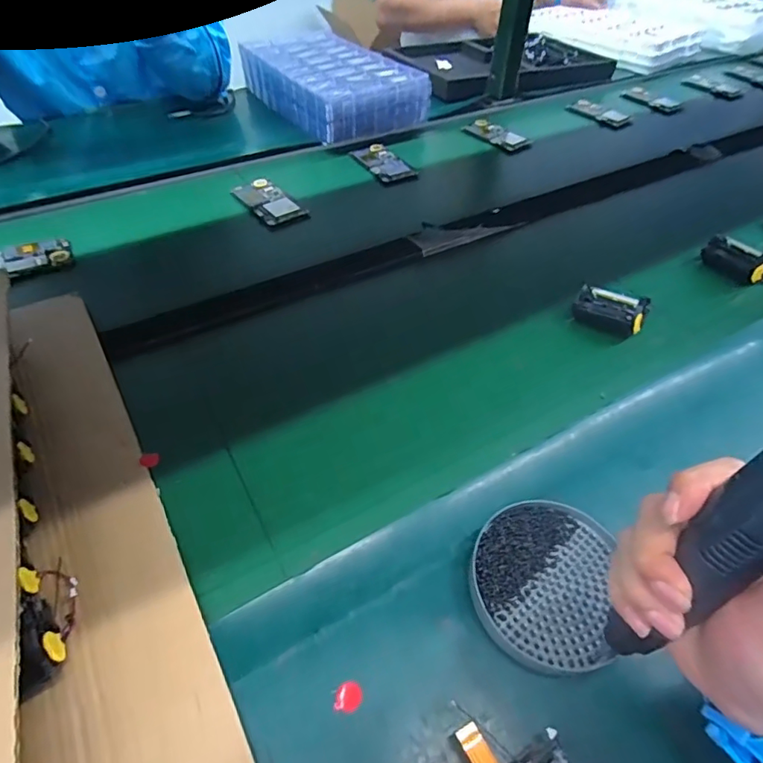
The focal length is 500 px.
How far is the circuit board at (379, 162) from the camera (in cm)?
81.2
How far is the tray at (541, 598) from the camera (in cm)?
36.2
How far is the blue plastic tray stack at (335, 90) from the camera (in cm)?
95.9
